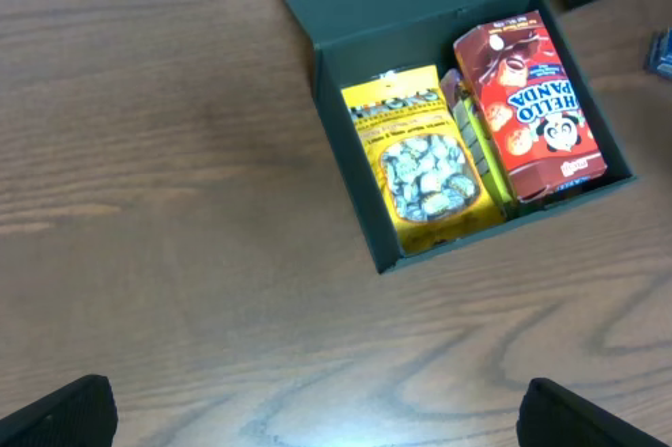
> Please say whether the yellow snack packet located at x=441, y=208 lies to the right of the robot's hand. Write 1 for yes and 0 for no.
1
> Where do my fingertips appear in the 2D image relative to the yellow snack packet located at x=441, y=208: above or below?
below
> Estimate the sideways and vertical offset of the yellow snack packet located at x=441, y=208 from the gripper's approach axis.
10.8 centimeters to the right and 6.5 centimeters down
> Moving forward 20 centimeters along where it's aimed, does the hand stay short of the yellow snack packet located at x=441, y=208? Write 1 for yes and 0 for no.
1
